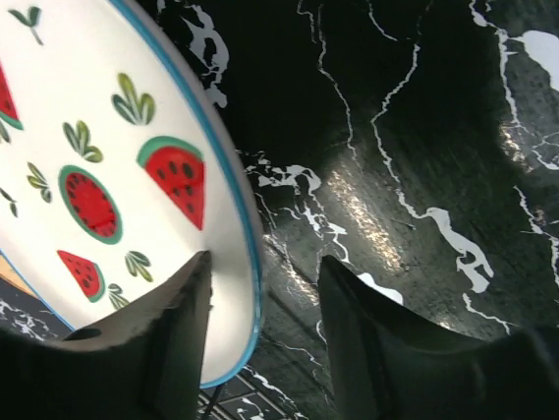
how far is it pixel (317, 352) to pixel (451, 8)
Use inches.
7.9 inches

Is pixel (453, 21) less than 4 inches away from where the picture was taken? Write 1 for yes and 0 for no.
0

So which is further, pixel (490, 102) or pixel (317, 352)?
Pixel (317, 352)

please estimate depth for pixel (451, 8)
Use inches.
5.1 inches

Is distance camera to pixel (354, 246) smaller than 10 inches? Write 1 for yes and 0 for no.
1

please estimate depth for pixel (281, 300)
Use inches.
9.1 inches

More than 3 inches between the camera and pixel (486, 202)? Write 1 for yes and 0 for no.
1

